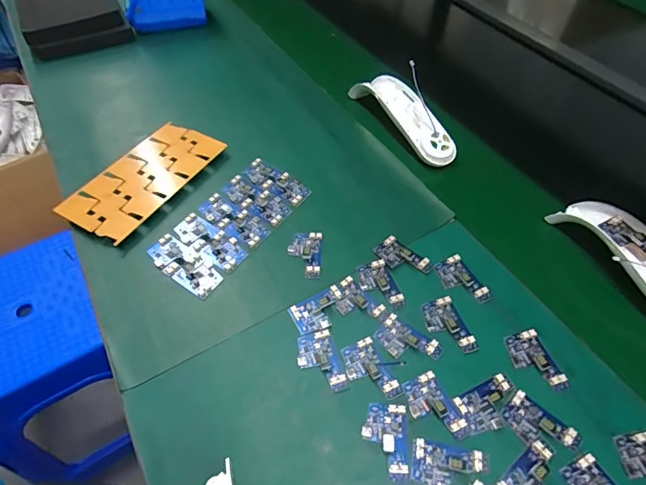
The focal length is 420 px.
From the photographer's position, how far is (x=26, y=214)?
3.455 ft

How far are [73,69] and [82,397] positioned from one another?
878 millimetres

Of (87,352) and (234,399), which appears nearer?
(234,399)

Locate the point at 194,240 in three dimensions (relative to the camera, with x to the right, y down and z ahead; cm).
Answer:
(-14.3, -0.3, 46.9)

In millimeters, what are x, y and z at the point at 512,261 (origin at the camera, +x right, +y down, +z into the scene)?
(248, 26, 553)

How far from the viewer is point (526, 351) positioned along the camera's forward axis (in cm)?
39.1

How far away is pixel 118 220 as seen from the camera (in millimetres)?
469

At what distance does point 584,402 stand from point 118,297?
443 mm

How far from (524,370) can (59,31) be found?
2.740 feet

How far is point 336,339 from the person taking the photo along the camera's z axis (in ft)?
1.30

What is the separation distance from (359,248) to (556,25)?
2495 mm

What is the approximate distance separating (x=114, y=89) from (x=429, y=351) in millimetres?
598

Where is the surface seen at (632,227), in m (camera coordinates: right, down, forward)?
(0.320, -0.015, 0.435)

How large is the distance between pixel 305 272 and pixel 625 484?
0.32 m

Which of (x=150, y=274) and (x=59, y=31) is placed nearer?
(x=150, y=274)

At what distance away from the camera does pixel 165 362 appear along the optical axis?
0.38m

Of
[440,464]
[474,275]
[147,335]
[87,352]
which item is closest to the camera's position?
[440,464]

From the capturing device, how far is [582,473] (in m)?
0.33

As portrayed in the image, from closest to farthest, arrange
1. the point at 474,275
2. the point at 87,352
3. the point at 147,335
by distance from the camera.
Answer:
the point at 147,335
the point at 474,275
the point at 87,352

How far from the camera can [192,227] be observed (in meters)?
0.48

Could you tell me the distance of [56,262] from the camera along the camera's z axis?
2.631 feet

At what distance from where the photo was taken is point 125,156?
53.4 centimetres

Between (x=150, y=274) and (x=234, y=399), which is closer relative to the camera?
(x=234, y=399)
